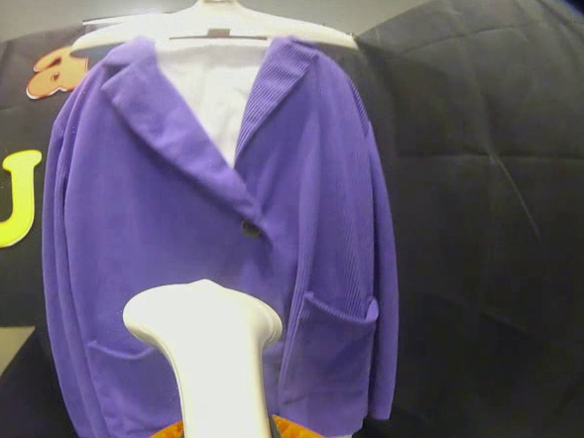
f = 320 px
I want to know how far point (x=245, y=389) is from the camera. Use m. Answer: It's 0.114 m away.
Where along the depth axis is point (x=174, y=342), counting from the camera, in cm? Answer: The depth is 13.3 cm.
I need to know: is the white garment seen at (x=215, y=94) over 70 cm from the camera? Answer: No
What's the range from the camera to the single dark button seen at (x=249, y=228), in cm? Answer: It's about 31.2 cm away.
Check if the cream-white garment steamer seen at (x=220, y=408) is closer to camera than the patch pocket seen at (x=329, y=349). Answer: Yes
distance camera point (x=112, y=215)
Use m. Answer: That's 0.283 m.
